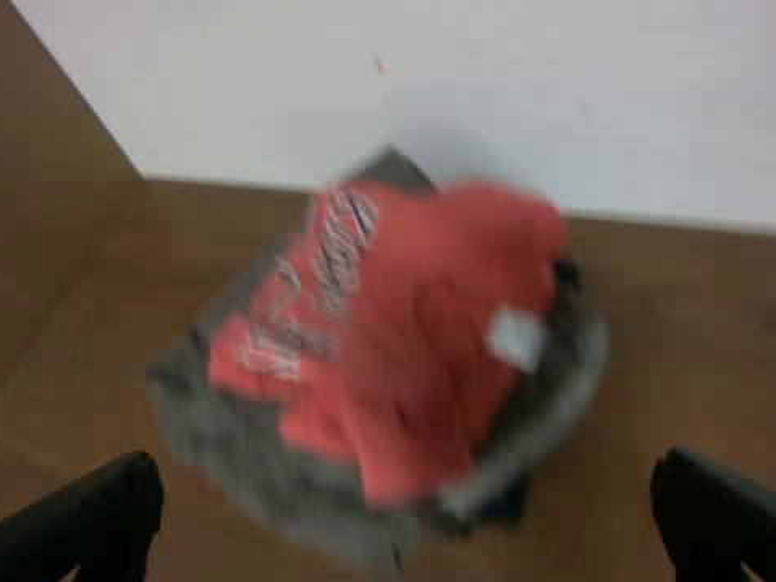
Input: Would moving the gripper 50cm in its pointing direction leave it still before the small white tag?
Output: no
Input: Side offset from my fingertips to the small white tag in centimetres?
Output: right: 7.6cm
